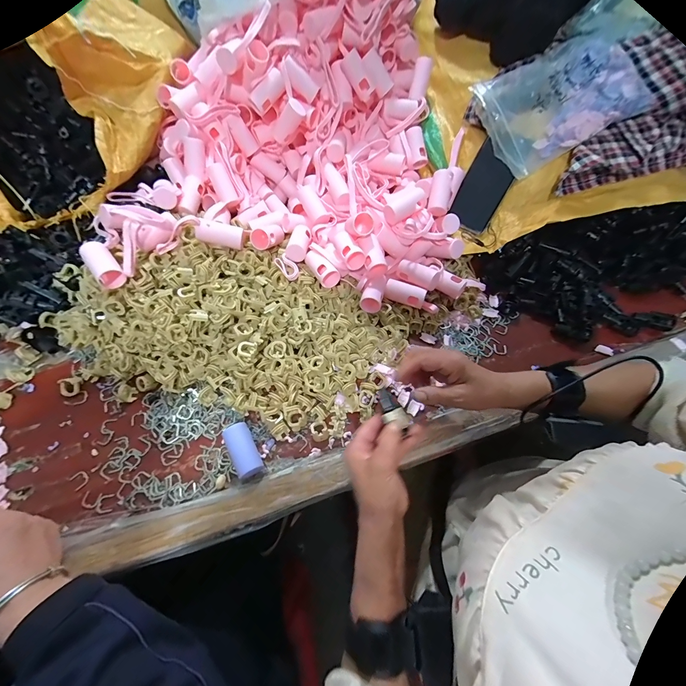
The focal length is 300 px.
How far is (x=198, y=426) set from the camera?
40.2 cm

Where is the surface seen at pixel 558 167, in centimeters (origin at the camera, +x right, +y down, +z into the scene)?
(33.8, -27.4, 47.0)

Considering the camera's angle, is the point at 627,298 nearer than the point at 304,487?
No

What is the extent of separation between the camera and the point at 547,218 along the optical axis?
0.479 metres

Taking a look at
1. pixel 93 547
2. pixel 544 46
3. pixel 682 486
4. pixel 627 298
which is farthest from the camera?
pixel 627 298

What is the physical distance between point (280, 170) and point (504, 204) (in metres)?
0.405

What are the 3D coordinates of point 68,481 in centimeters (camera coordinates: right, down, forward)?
(-33.6, 17.0, 36.7)

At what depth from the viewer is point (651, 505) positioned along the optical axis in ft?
0.686

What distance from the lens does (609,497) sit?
0.732 ft

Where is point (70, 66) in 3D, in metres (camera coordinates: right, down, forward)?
(-0.377, -0.382, 0.416)

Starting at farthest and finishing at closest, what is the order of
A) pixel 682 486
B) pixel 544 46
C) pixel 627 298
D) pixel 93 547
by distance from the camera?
pixel 627 298 > pixel 544 46 > pixel 93 547 > pixel 682 486

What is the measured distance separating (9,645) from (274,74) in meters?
0.719

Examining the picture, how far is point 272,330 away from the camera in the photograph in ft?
1.413

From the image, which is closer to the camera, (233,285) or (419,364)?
(419,364)

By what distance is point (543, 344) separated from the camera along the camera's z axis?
18.67 inches

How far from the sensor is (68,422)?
0.398 meters

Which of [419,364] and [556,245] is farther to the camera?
[556,245]

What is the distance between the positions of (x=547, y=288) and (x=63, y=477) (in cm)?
73.3

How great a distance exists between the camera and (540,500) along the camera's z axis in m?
0.247

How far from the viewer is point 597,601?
18.4 cm

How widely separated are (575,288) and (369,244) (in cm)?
34.9

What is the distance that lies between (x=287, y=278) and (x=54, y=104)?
1.775ft

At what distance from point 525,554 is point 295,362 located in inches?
12.30
